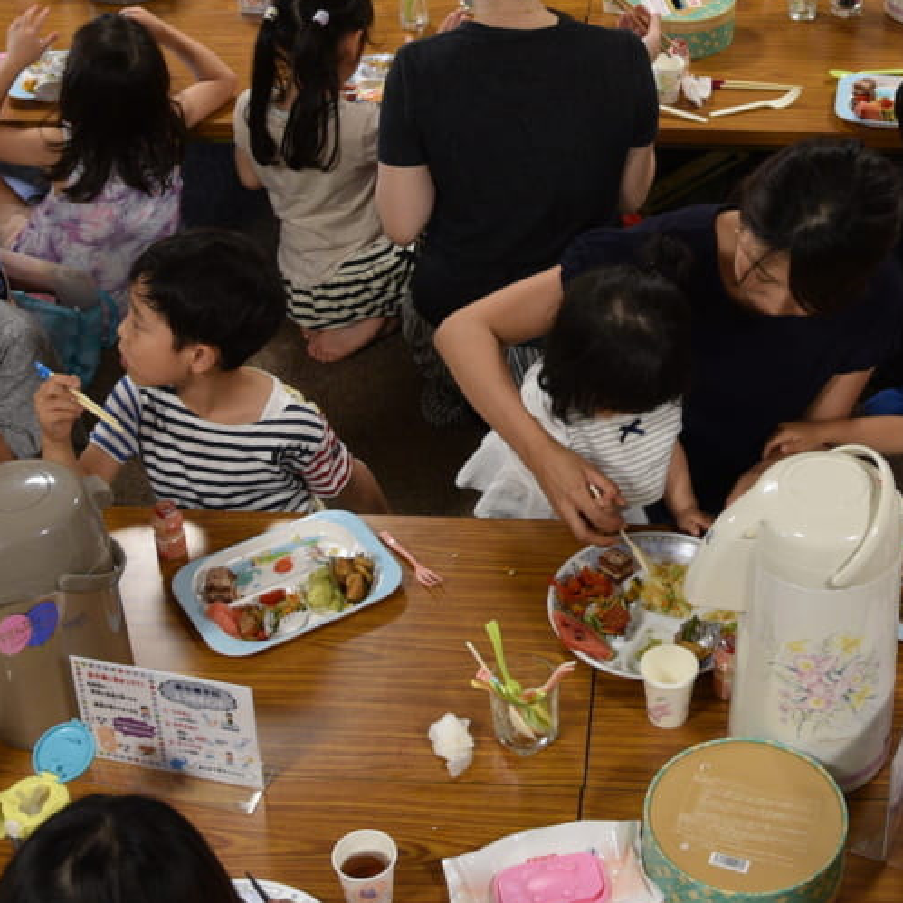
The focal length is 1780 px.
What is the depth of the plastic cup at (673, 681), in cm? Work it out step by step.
Opposite edges: (669, 643), (669, 729)
Actual span ~ 9.7 cm
Apparent span = 729 - 643 = 86 px
Depth = focal length * actual span / apparent span = 1780 * 9.7 / 86 = 200.8 cm
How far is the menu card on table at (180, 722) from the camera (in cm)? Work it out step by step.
Opposite edges: (78, 706), (258, 739)
Actual span ~ 19.4 cm
Apparent span = sqrt((258 - 78)**2 + (739 - 706)**2) = 183 px
Depth = focal length * actual span / apparent span = 1780 * 19.4 / 183 = 188.7 cm
